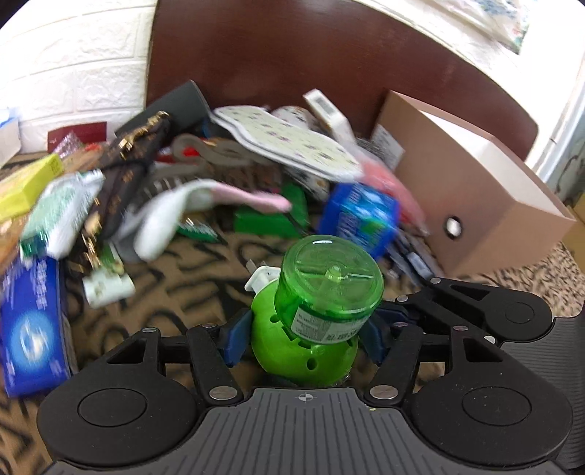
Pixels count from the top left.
Which has the lower depth value, the spot at pixel <138, 301> or the spot at pixel <328, 312>?
Answer:
the spot at pixel <328, 312>
How much more distant than the spot at pixel <147, 238> is the spot at pixel <288, 180>?
Answer:
roughly 4.0 inches
How distant is the spot at pixel <100, 230> from the spot at pixel <147, 238>?
Answer:
roughly 1.5 inches
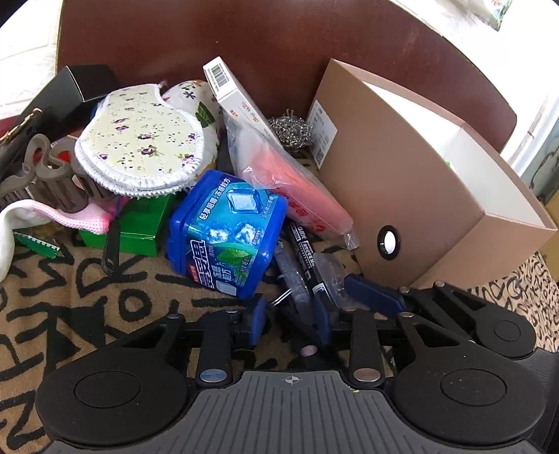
Which has the lower depth value, the spot at pixel <212, 253> or the spot at pixel <295, 134>?
Answer:
the spot at pixel <212, 253>
How much more distant than the spot at pixel <426, 143> is the spot at pixel <416, 72>?
Answer:
roughly 6.1 inches
How distant is the spot at pixel <212, 163> from the spot at pixel <426, 143>?
Answer:
roughly 6.4 inches
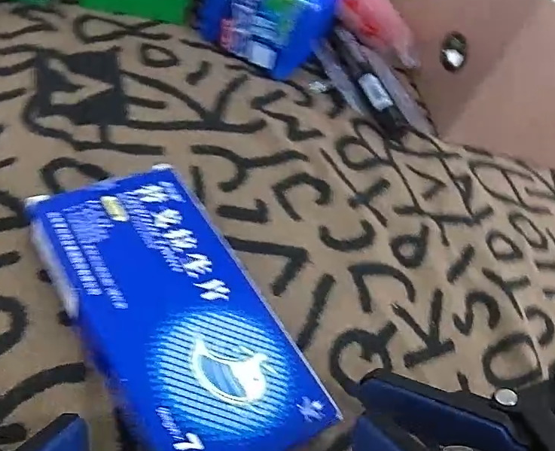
Which has the lower depth value, the spot at pixel <448, 186> or the spot at pixel <47, 294>?
Answer:
the spot at pixel <47, 294>
How distant is the spot at pixel <47, 294> from the spot at pixel <151, 94>?
Answer:
roughly 4.8 inches
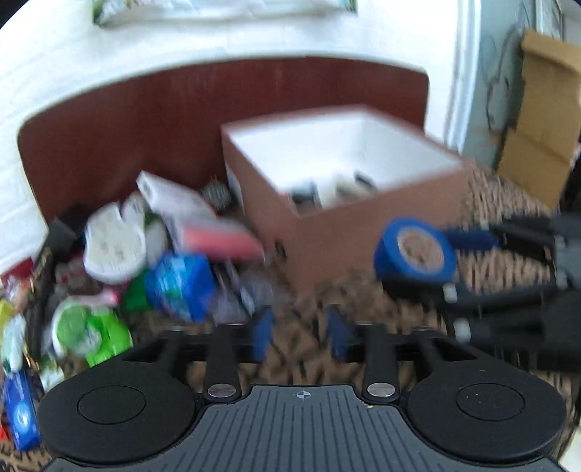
Which has the lower depth value, the spot at pixel <200, 96> or the spot at pixel <450, 270>?
Answer:
the spot at pixel <450, 270>
How distant is the spot at pixel <162, 188> from the spot at pixel <446, 123>?
Answer:
roughly 33.5 inches
